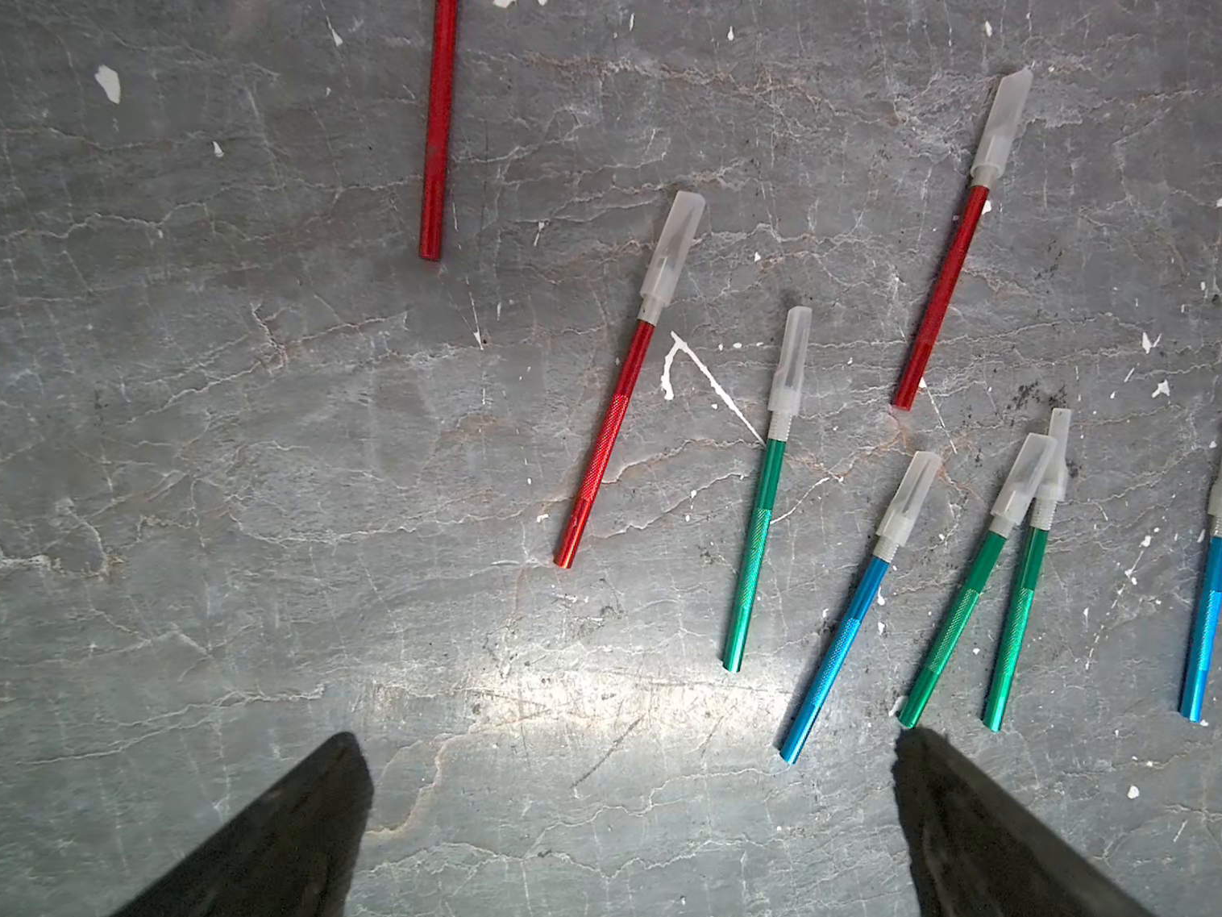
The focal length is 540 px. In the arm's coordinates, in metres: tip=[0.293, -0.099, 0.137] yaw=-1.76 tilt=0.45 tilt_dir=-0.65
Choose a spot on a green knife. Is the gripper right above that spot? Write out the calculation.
Green knife: pixel (790, 368)
Spot straight below the gripper: (567, 576)
Error right in the picture ≈ 0.090 m
Error up in the picture ≈ 0.077 m
Picture right, in the arm's axes = (cos(yaw), sin(yaw)) = (cos(-1.76), sin(-1.76)) = (-0.188, -0.982)
Picture up, in the arm's axes = (-sin(yaw), cos(yaw)) = (0.982, -0.188)
Move = error right × picture right + error up × picture up = 0.090 × (-0.188, -0.982) + 0.077 × (0.982, -0.188) = (0.059, -0.103) m
New position = tip + move = (0.293, -0.099) + (0.059, -0.103) = (0.352, -0.202) m
Length of the move = √(0.059² + (-0.103)²) = 0.119 m
Lined up (within 0.02 m)? 0.119 ≥ 0.02, so no
